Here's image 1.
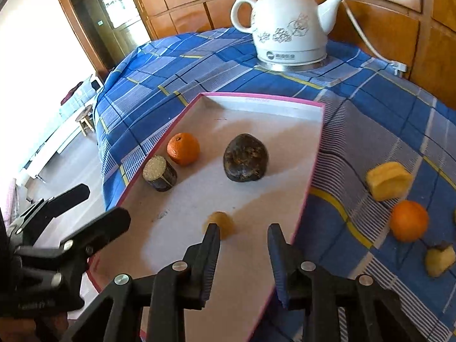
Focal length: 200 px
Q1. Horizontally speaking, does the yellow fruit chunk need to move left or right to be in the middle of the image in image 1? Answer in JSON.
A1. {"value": "left"}

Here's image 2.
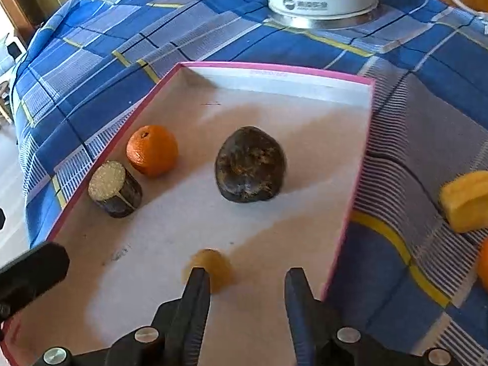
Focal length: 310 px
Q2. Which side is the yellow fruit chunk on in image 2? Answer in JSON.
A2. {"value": "right"}

